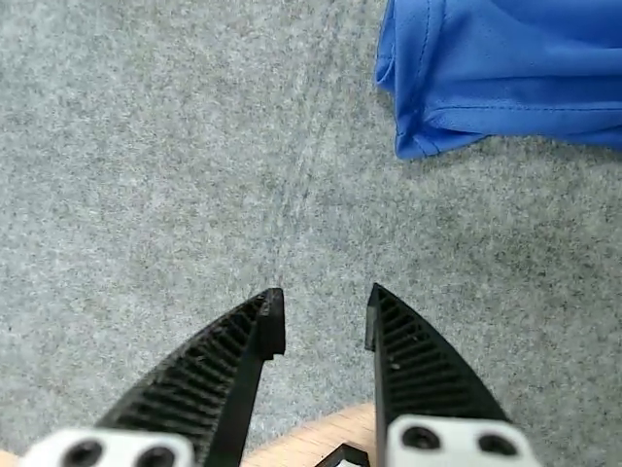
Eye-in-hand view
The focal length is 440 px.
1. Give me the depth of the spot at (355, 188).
Maybe 22.0 centimetres.
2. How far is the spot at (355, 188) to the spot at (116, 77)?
Close to 14.4 centimetres.
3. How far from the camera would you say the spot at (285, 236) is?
Looks like 22.7 centimetres.
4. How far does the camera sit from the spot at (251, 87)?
Somewhere near 23.0 centimetres.
